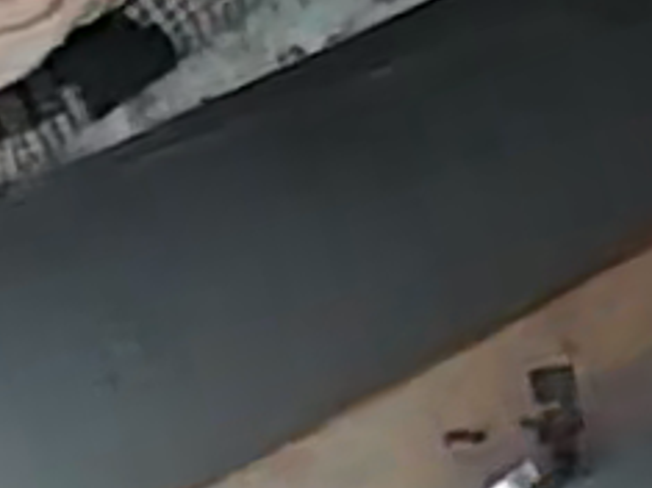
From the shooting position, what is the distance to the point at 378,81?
0.427 m

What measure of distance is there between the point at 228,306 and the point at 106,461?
47mm

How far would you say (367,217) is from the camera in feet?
1.379

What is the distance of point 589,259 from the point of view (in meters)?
0.414

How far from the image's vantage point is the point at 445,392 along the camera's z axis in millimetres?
409

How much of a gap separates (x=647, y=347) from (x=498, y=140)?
0.063 metres

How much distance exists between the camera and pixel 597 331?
40.8cm

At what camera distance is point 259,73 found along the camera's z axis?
16.97 inches

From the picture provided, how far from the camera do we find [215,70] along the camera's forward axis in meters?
0.429

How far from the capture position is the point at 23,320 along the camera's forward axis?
1.350 ft

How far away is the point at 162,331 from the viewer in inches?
16.26

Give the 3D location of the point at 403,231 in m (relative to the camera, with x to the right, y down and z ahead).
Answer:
(0.019, -0.003, 0.419)

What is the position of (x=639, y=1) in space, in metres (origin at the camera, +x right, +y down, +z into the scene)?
(0.079, -0.061, 0.429)

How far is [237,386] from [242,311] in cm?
1.8

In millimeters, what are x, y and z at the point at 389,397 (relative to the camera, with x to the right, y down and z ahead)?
(15, 37, 409)

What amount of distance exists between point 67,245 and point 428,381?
0.305 feet

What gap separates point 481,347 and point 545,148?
0.052 meters

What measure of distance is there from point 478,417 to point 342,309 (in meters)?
0.042
